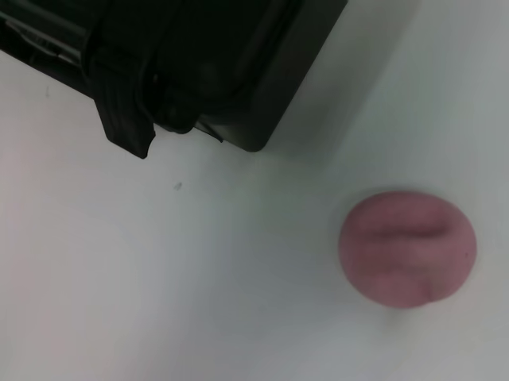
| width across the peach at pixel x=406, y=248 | 7.2cm |
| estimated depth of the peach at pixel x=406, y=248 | 26.2cm |
